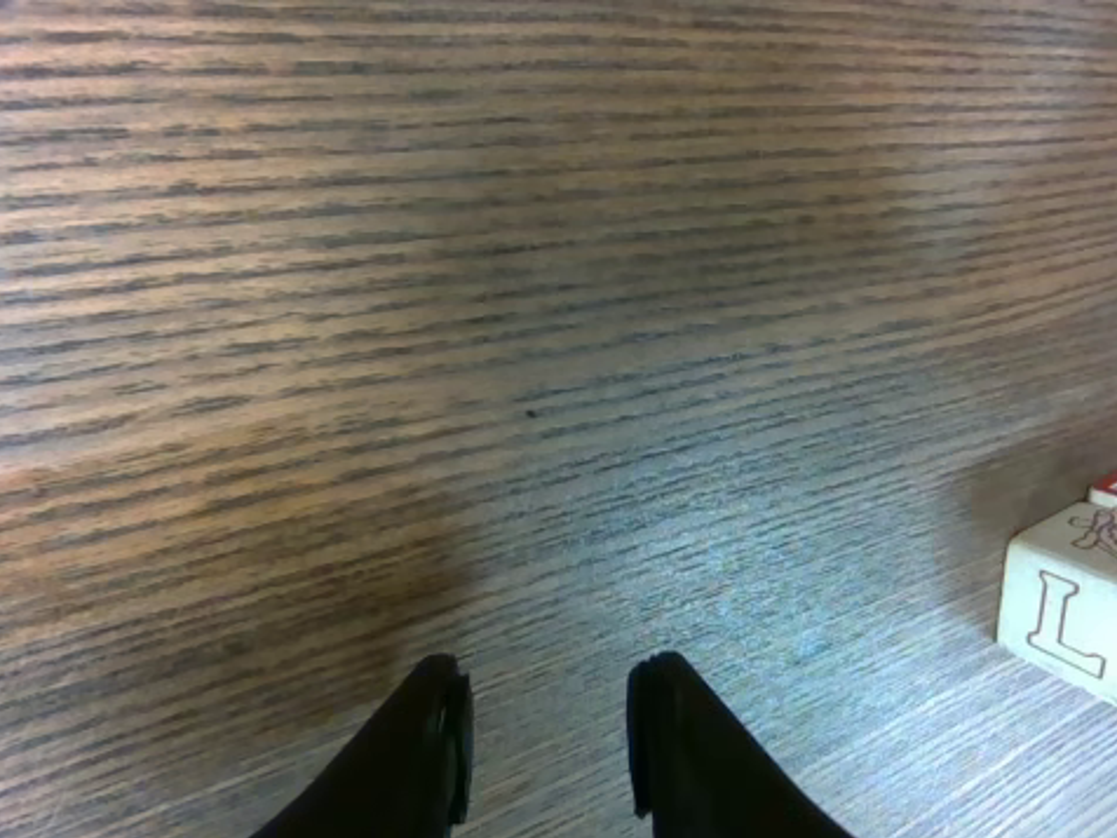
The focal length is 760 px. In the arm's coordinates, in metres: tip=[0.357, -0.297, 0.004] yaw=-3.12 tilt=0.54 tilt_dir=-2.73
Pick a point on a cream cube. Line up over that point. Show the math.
Cream cube: pixel (1113, 585)
Spot straight below the gripper: (500, 636)
Gap right in the image ≈ 0.127 m
Gap up in the image ≈ -0.013 m (measured in the arm's xy plane; from this camera angle, the point appears above the landing spot)
Image right, in the arm's axes = (cos(yaw), sin(yaw)) = (cos(-3.12), sin(-3.12)) = (-1.000, -0.022)
Image up, in the arm's axes = (-sin(yaw), cos(yaw)) = (0.022, -1.000)
Move = gap right * image right + gap up * image up = 0.127 * (-1.000, -0.022) + (-0.013) * (0.022, -1.000) = (-0.127, 0.010) m
New position = tip + move = (0.357, -0.297) + (-0.127, 0.010) = (0.230, -0.287) m
Length of the move = sqrt((-0.127)^2 + 0.010^2) = 0.127 m
Lined up before moving (within 0.02 m)? 0.127 >= 0.02, so no
